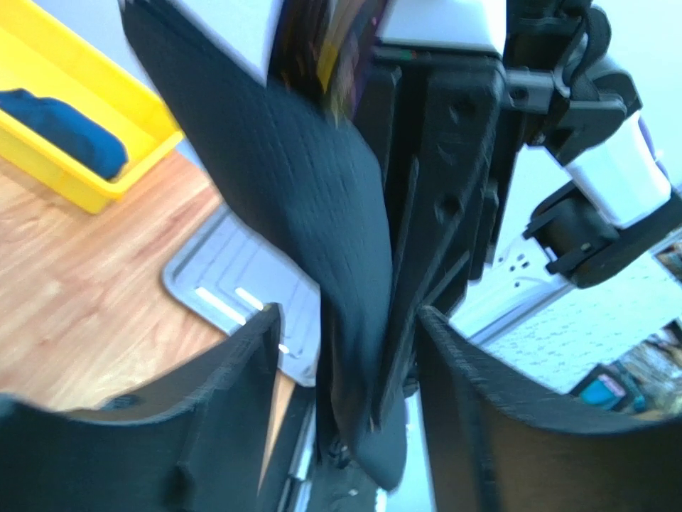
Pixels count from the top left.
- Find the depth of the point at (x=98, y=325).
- approximately 489 millimetres
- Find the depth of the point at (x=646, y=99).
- approximately 669 millimetres
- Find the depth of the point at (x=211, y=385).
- approximately 82 millimetres
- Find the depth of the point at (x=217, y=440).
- approximately 75 millimetres
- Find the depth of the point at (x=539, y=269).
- approximately 492 millimetres
